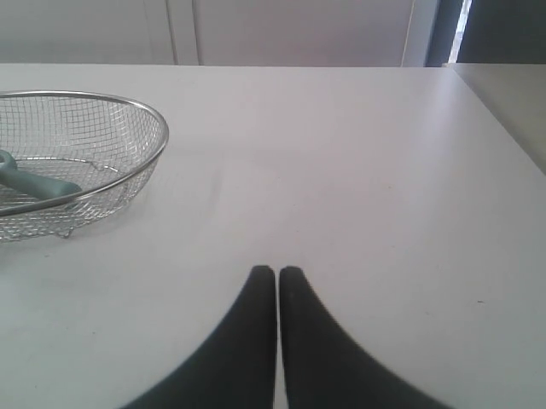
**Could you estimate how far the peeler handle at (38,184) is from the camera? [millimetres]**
387 millimetres

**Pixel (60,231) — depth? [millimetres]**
355 millimetres

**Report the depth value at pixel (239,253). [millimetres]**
349 millimetres

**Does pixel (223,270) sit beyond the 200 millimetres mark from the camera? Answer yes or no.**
yes

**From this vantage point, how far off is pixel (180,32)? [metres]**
0.984 metres

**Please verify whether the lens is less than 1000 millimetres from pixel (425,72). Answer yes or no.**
yes

